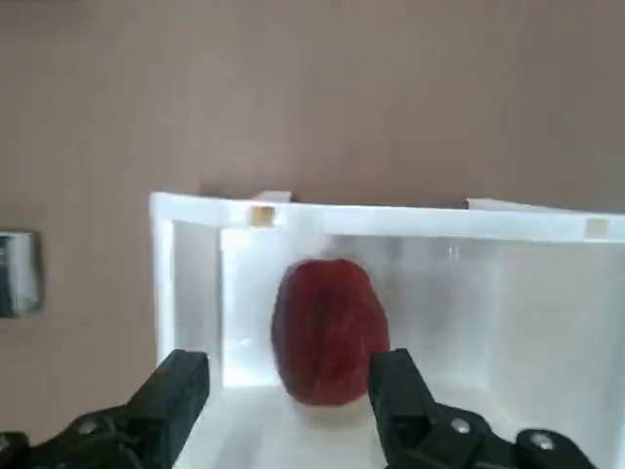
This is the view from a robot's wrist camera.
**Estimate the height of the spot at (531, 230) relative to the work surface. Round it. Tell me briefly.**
It's 11 centimetres up.

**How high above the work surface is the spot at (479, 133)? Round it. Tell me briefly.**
Its height is 0 centimetres.

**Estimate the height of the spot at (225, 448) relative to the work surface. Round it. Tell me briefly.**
Its height is 6 centimetres.

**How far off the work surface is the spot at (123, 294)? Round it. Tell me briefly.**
It's 0 centimetres up.

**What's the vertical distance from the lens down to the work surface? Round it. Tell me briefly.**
The camera is at 26 centimetres.

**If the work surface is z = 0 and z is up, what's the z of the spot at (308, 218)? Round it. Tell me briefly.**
It's 11 centimetres up.

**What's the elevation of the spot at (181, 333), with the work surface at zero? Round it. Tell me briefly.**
It's 5 centimetres up.

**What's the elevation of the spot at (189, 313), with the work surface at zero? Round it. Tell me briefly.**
Its height is 4 centimetres.

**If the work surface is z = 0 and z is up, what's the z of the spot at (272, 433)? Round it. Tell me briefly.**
Its height is 5 centimetres.

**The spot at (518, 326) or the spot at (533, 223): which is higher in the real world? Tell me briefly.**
The spot at (533, 223) is higher.

